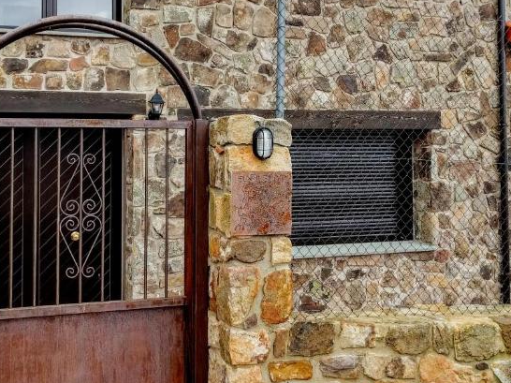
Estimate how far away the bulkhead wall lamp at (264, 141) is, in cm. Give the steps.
Edge pixels: (262, 126), (262, 160)
Actual size ≈ 19.2 cm
Size in pixels = 160 − 126 = 34 px
Focal length ≈ 650 px
Depth = focal length × actual size / size in pixels = 650 × 19.2 / 34 = 367.1 cm
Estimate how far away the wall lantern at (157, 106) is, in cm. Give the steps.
Edge pixels: (156, 89), (154, 120)
Actual size ≈ 28.9 cm
Size in pixels = √((156 − 154)² + (120 − 89)²) = 31 px
Depth = focal length × actual size / size in pixels = 650 × 28.9 / 31 = 606.0 cm
